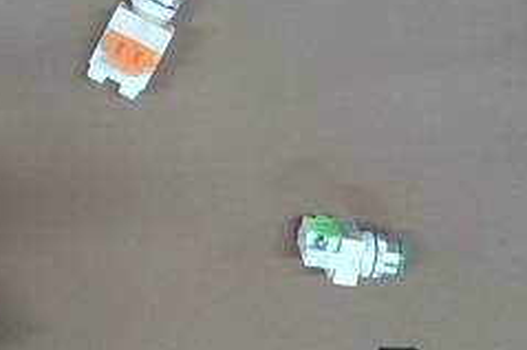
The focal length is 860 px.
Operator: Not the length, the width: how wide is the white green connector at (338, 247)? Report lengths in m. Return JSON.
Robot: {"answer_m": 0.036}
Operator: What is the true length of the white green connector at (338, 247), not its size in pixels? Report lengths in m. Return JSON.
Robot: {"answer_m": 0.069}
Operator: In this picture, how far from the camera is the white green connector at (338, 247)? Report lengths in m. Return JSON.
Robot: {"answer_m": 0.521}
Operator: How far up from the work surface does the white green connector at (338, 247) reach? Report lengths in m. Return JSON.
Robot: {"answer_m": 0.034}
